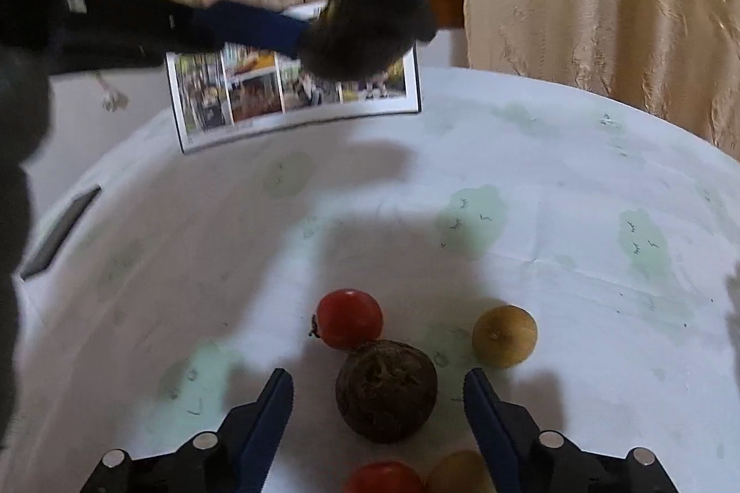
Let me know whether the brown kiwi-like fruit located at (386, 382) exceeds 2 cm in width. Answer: Yes
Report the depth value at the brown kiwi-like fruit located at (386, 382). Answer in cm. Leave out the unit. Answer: 12
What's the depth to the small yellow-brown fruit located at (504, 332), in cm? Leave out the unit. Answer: 12
